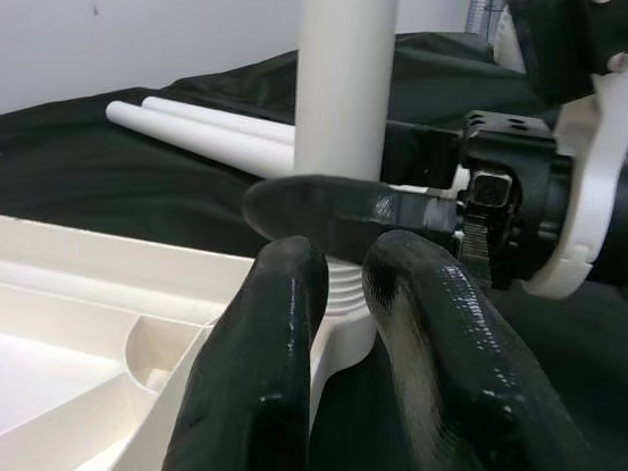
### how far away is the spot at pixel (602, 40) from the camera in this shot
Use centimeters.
12.3 cm

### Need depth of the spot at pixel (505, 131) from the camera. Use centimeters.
15.6 cm

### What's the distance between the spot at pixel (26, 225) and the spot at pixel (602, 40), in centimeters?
26.4 cm

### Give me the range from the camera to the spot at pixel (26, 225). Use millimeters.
240 mm

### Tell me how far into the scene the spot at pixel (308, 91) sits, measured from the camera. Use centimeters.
17.3 cm

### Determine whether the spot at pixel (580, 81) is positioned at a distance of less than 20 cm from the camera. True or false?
true

